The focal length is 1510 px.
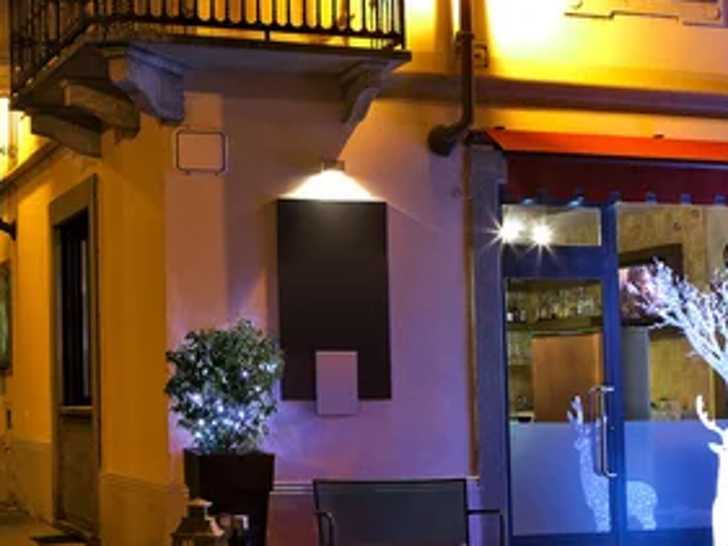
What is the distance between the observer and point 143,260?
11.4 meters

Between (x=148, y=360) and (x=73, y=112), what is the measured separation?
231 centimetres

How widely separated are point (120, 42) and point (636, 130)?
4.49m

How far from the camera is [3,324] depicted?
1752cm

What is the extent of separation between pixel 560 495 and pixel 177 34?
502cm

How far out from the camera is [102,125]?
12.3 meters

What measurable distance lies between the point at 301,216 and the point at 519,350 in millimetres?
2274

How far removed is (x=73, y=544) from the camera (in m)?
13.7

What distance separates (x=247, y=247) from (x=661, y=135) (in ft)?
12.2

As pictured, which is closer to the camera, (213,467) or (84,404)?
(213,467)

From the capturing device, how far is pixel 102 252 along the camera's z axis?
12.5 metres

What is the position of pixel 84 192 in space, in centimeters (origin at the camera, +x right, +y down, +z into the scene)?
(-244, -70, 1309)

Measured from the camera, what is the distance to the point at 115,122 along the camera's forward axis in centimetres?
1135

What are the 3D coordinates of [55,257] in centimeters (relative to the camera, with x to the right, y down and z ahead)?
(-303, -15, 1472)

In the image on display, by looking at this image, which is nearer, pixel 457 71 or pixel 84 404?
pixel 457 71

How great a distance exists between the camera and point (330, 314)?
1134 centimetres

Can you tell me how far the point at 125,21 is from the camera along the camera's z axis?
10323mm

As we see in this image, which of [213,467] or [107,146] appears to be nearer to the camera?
[213,467]

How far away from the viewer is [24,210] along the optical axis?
16.4m

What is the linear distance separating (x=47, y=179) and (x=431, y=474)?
5.60m

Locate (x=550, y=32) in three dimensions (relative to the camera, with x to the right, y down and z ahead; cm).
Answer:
(150, -194, 1227)
